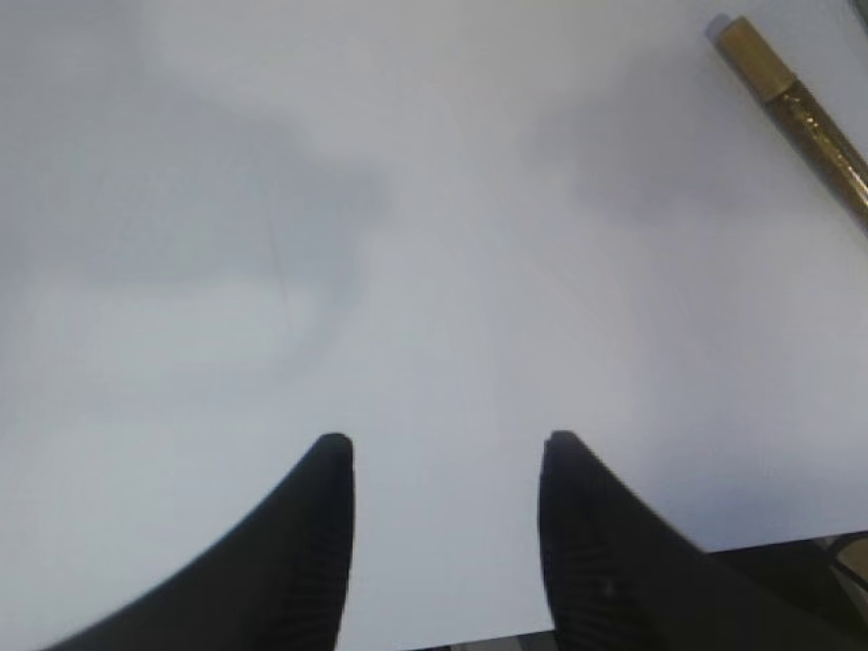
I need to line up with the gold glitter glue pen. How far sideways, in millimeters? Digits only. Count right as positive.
128

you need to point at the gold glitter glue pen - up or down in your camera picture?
up

